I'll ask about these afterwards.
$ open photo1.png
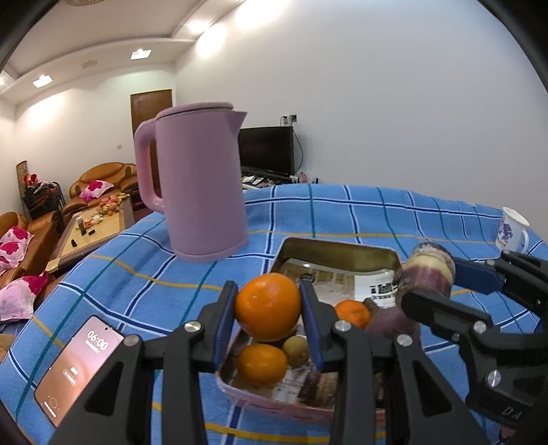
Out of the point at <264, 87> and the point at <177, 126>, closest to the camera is the point at <177, 126>.
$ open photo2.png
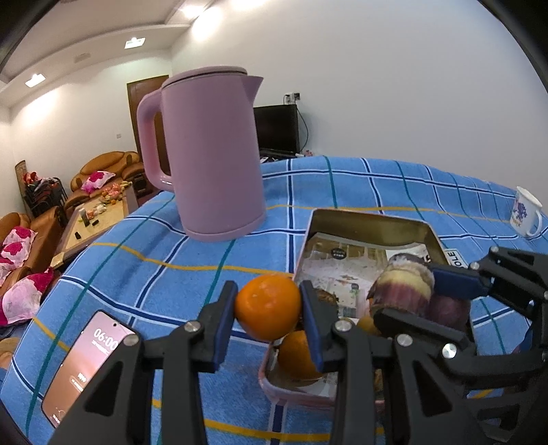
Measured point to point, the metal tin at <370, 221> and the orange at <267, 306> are 186 millimeters apart.
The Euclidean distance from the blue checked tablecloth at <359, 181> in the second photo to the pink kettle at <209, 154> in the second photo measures 265 millimeters.
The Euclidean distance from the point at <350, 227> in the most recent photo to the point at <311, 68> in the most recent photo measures 1738 millimeters.
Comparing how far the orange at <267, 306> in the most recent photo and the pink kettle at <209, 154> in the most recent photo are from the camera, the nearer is the orange.
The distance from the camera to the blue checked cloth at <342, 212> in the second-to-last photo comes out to 380 millimeters.
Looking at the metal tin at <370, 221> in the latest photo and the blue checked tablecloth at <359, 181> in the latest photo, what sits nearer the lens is the metal tin.
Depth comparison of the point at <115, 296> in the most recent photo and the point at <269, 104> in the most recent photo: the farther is the point at <269, 104> in the most recent photo.
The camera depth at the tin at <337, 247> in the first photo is 256 millimeters.
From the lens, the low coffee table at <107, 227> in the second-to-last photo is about 1203 millimeters away.
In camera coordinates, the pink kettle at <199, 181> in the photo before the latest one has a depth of 260 millimeters.
